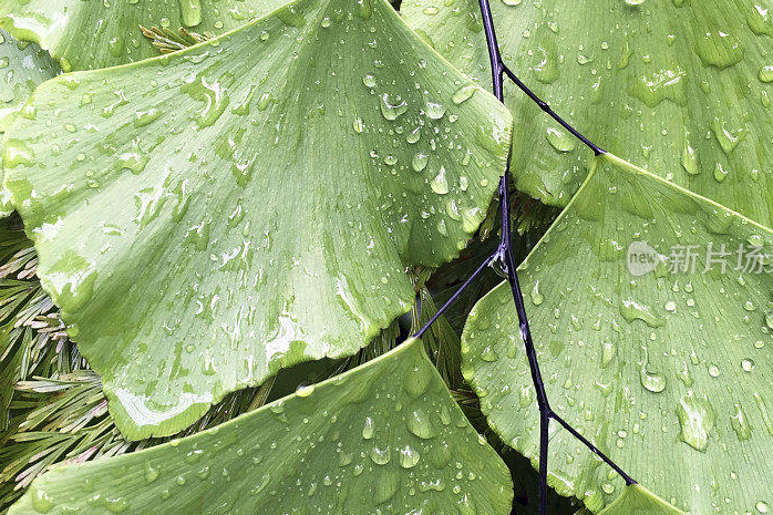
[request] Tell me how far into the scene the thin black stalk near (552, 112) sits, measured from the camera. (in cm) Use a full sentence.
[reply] From the lens, the thin black stalk near (552, 112) is about 12.0 centimetres away.
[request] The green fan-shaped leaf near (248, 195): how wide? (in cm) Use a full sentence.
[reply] The physical width of the green fan-shaped leaf near (248, 195) comes out to 5.2 centimetres.
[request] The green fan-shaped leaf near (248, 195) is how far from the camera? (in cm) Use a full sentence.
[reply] The z-distance from the camera to the green fan-shaped leaf near (248, 195) is 11.4 centimetres.
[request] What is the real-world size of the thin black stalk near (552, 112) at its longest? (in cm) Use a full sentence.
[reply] The object referred to as the thin black stalk near (552, 112) is roughly 1.5 centimetres long.
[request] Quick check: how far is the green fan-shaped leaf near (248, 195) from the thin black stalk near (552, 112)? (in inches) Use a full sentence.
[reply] The distance separating the green fan-shaped leaf near (248, 195) and the thin black stalk near (552, 112) is roughly 1.4 inches.
